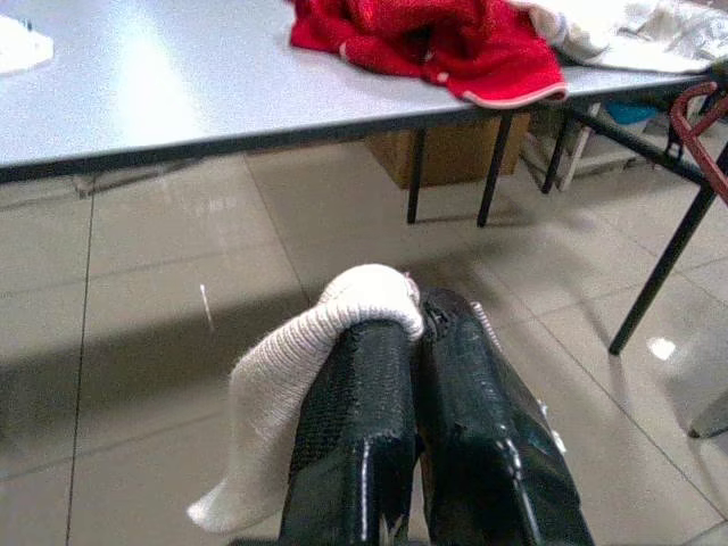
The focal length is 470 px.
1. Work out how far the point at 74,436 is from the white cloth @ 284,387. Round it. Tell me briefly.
Roughly 105 centimeters in a straight line.
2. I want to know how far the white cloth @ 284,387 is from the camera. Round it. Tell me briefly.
It's roughly 8 centimeters from the lens.
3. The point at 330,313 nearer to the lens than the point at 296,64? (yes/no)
yes
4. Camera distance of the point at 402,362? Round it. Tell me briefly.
Depth: 7 centimeters.
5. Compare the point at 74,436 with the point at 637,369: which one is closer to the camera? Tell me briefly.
I'd say the point at 74,436.
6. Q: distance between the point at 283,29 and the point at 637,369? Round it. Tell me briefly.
106 centimeters or so.
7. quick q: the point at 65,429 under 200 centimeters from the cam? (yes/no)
yes
